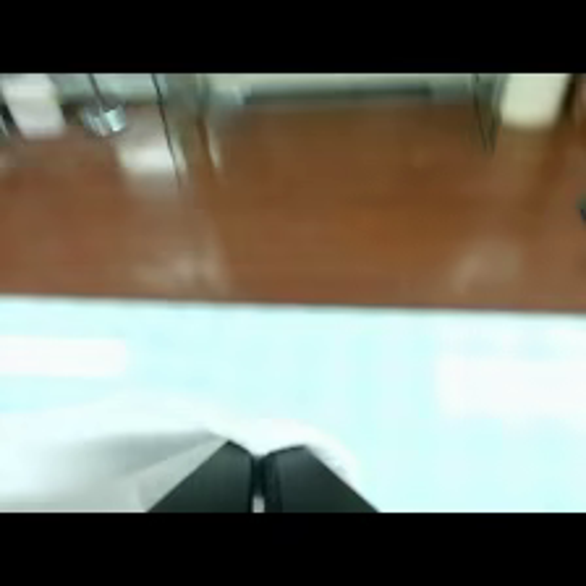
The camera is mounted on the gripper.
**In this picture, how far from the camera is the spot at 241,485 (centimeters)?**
Roughly 14.7 cm.

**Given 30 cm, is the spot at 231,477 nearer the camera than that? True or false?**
True.

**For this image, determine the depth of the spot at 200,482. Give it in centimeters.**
Roughly 14.6 cm.

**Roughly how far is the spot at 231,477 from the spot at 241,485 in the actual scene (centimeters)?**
Roughly 0.4 cm.

